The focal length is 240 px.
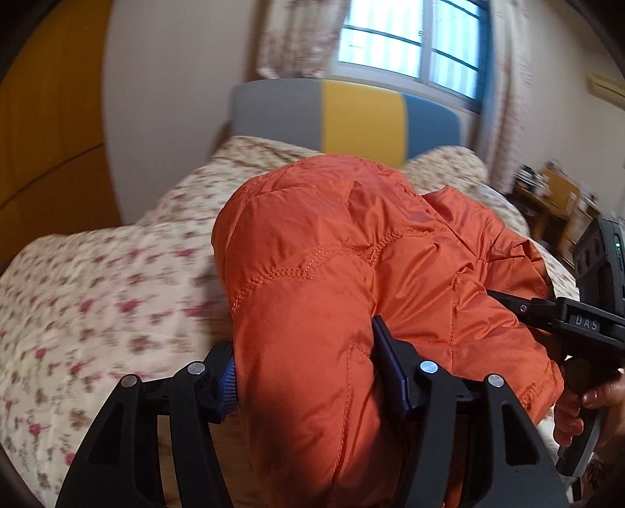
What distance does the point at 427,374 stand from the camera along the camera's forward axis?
6.6 cm

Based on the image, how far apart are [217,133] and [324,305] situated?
1.247 metres

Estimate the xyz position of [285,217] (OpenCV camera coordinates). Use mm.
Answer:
(-14, -22, 118)

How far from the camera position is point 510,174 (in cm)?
106.3

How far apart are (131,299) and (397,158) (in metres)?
1.008

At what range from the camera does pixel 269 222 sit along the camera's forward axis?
0.384 feet

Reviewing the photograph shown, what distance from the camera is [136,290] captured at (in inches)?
9.32

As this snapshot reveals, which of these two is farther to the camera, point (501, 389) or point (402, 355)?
point (402, 355)

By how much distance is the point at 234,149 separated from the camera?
77.7 cm

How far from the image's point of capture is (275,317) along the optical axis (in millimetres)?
89

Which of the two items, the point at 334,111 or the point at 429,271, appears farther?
the point at 334,111

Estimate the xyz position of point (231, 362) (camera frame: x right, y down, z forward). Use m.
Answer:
(-0.031, 0.038, 0.083)

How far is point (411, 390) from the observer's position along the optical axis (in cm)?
6.4

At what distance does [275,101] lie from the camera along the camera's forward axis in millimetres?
754

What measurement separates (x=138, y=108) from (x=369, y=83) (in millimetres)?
1181

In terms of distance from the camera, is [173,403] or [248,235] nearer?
[173,403]

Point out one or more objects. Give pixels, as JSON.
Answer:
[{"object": "cluttered desk", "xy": [555, 195]}, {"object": "floral bed cover", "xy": [98, 281]}, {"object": "window", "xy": [410, 43]}]

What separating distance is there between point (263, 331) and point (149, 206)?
1516mm
